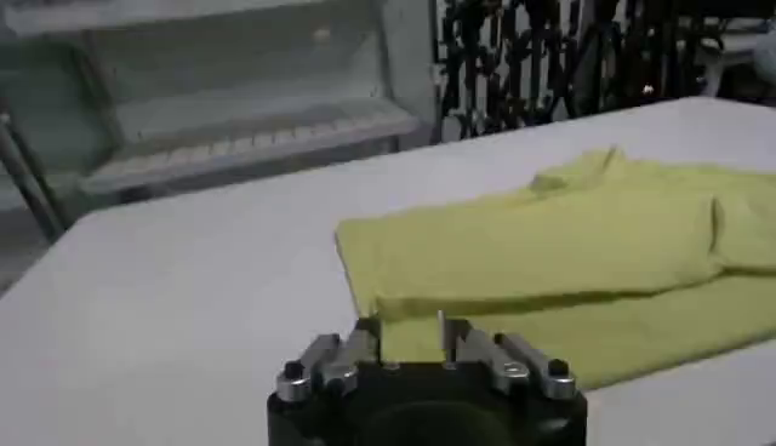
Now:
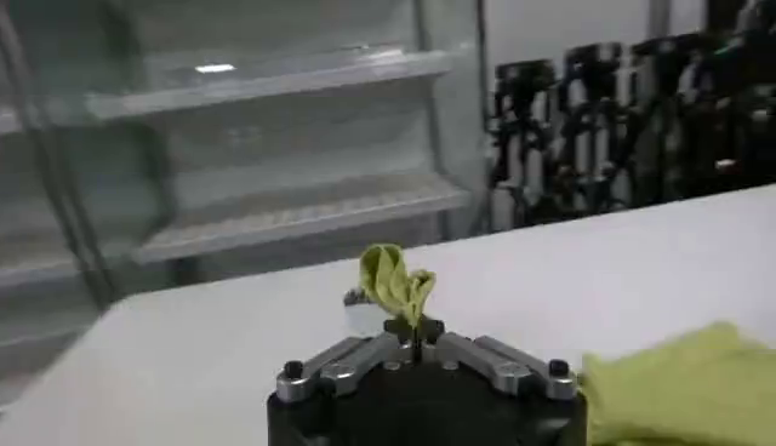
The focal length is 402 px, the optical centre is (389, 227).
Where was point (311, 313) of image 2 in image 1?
[277, 215]
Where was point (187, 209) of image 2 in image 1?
[132, 140]
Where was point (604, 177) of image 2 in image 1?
[545, 105]
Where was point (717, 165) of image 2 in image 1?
[644, 91]
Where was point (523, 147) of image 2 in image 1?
[471, 73]
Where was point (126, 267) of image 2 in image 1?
[75, 196]
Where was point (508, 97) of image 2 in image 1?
[457, 22]
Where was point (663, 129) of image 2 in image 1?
[600, 57]
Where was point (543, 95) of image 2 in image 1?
[490, 20]
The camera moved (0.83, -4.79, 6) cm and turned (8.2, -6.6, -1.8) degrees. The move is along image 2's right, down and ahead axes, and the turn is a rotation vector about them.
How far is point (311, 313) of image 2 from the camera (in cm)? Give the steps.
In image 1: (277, 215)
Lens distortion: small
With the camera's turn undone = (277, 215) rotated by (-8.2, 6.6, 1.8) degrees = (325, 270)
Shift in y = 270 - 313 = -43 px
Pixels from centre = 270 - 227 = 43 px
Depth = (focal length * move down - pixels from centre * move ahead) / shift = (402 * (-4.79) - 43 * 6) / (-43) = (-1925.58 - 258) / (-43) = -2183.58 / (-43) = 50.8 cm
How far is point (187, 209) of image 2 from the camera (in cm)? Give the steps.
In image 1: (132, 140)
Lens distortion: small
With the camera's turn undone = (132, 140) rotated by (-8.2, 6.6, 1.8) degrees = (199, 196)
Shift in y = 196 - 209 = -13 px
Pixels from centre = 196 - 227 = -31 px
Depth = (focal length * move down - pixels from centre * move ahead) / shift = (402 * (-4.79) - (-31) * 6) / (-13) = (-1925.58 - (-186)) / (-13) = -1739.58 / (-13) = 133.8 cm
